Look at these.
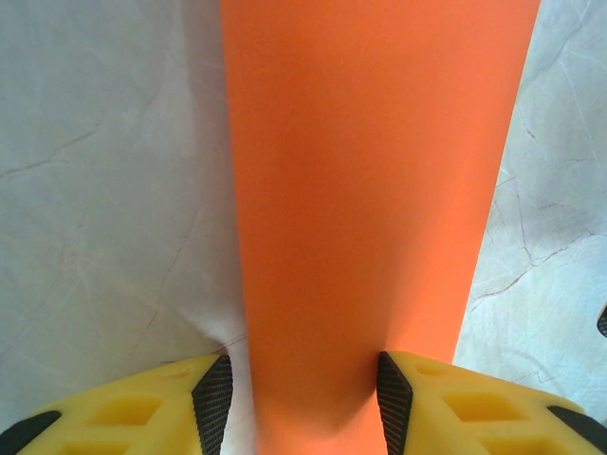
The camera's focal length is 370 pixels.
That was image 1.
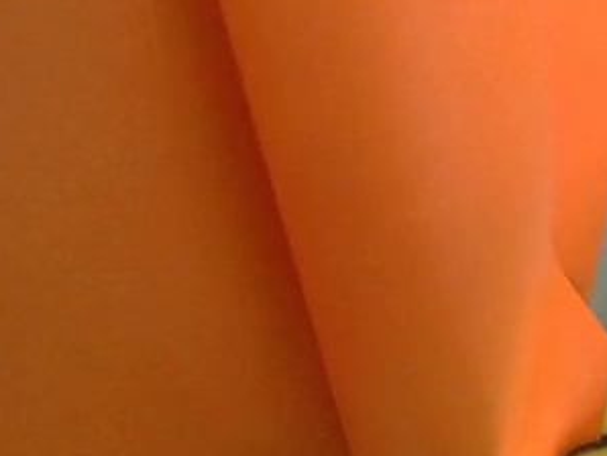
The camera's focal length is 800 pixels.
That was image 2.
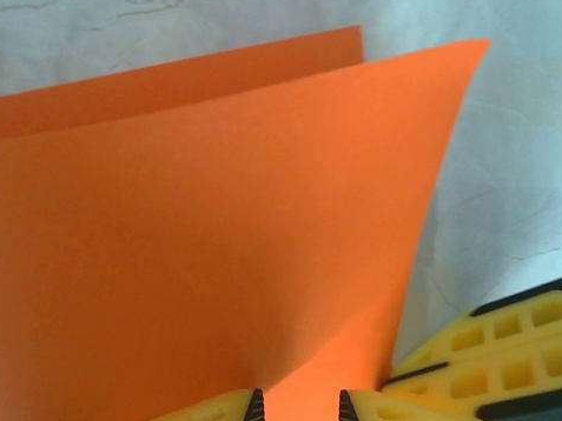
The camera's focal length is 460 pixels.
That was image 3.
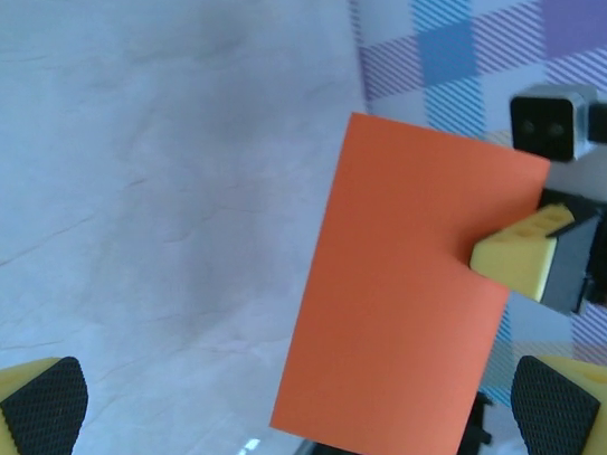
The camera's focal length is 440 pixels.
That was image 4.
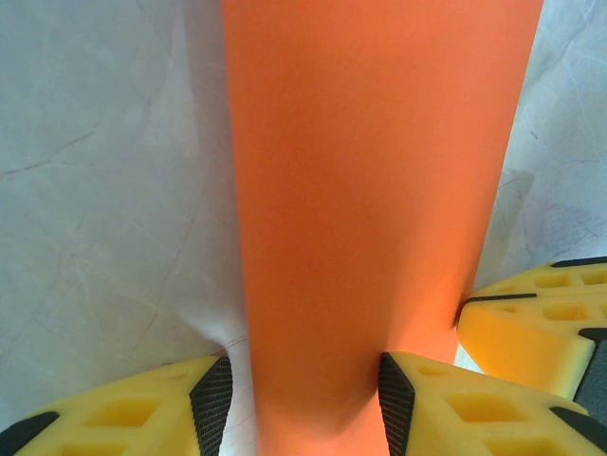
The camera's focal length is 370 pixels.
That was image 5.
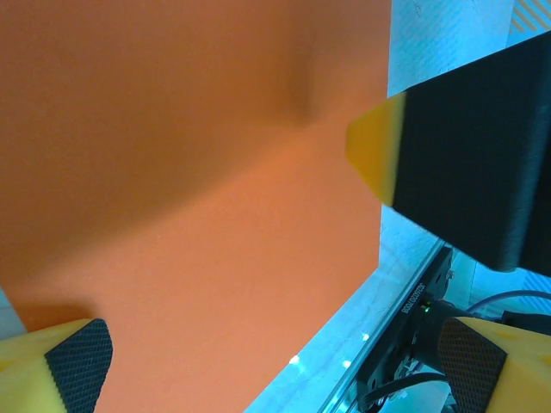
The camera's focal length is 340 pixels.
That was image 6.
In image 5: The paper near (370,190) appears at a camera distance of 8.4 cm.
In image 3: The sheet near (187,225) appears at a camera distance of 7.8 cm.
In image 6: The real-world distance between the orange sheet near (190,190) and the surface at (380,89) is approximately 12.8 cm.
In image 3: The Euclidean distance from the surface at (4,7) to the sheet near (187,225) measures 3.9 cm.
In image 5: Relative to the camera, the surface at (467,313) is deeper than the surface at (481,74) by 3.4 cm.
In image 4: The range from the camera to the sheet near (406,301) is 23.9 cm.
